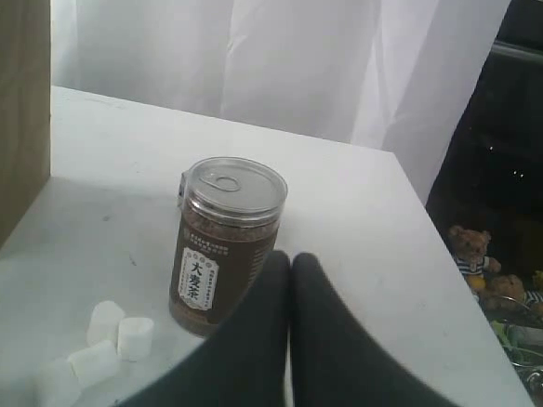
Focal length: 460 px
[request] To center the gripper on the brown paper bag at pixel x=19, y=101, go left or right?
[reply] left
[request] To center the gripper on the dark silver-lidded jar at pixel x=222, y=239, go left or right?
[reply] left
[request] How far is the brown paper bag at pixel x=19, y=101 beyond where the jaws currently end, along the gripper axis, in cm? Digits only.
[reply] 28.9
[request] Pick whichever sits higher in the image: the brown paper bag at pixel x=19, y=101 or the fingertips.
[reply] the brown paper bag at pixel x=19, y=101
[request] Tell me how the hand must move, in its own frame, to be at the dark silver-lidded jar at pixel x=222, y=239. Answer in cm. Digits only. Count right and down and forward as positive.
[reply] (-4.5, 8.5, 17.5)
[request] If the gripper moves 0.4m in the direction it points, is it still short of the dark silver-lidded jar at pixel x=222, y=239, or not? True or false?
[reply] false
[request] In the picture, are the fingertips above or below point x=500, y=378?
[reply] above
